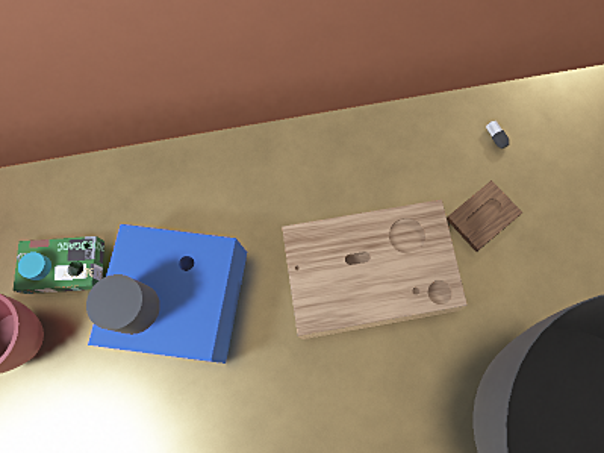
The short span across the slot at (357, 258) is 1.1cm.
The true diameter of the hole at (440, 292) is 2.5cm.
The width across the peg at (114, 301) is 4.9cm.
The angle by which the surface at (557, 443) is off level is 0 deg.
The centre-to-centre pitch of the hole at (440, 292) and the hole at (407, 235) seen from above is 6.7cm.
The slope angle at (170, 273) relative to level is 0 deg.
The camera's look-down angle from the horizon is 73 deg.
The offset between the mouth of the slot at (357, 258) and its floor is 1.1cm.
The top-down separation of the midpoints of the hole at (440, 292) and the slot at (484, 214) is 10.9cm.
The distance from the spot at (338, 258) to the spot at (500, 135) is 24.2cm.
